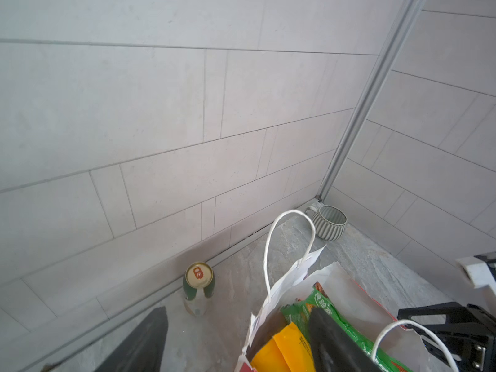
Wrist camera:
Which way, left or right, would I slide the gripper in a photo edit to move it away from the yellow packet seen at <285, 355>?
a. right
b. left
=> b
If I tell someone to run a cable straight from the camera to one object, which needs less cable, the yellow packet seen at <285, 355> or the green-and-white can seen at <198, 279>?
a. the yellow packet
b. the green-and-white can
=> a
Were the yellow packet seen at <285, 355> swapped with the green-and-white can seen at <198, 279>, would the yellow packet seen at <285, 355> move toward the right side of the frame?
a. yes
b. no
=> b
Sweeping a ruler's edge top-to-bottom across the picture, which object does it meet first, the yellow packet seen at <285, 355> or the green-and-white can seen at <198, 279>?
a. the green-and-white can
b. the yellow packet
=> a
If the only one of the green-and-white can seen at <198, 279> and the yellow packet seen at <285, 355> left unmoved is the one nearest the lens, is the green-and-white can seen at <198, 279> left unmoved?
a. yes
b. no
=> b
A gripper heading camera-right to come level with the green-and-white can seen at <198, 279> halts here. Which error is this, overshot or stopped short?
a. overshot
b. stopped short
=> a
